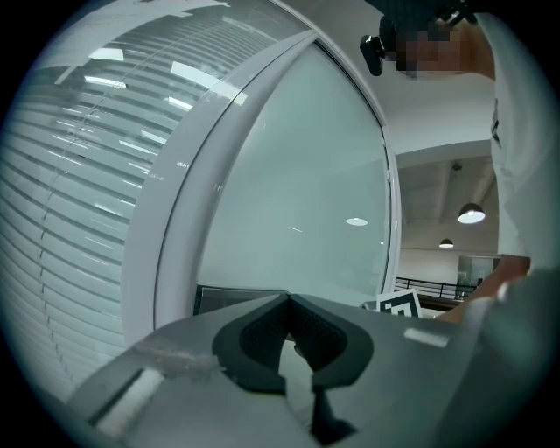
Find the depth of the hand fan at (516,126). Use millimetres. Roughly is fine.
Not in the image.
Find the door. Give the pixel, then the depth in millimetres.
(297,193), 228 millimeters
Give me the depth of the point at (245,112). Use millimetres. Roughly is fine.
124 millimeters.
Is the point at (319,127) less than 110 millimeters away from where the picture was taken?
No.
